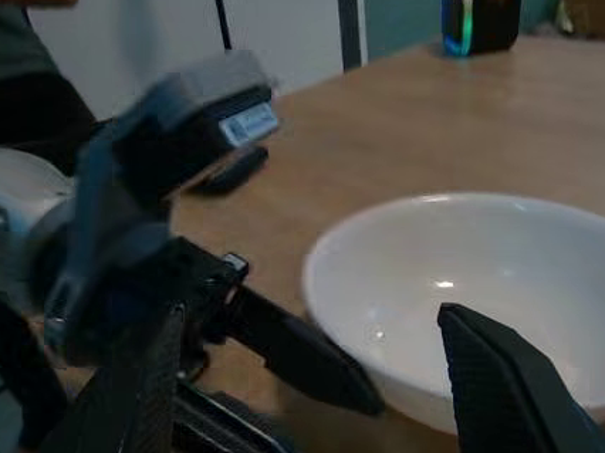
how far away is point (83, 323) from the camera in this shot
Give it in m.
0.184 m

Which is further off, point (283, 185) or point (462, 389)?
Point (283, 185)

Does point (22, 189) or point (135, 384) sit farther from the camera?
Point (22, 189)

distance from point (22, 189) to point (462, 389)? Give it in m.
0.182 m

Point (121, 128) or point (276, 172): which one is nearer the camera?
Point (121, 128)

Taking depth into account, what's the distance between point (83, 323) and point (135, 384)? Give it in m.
0.119 m

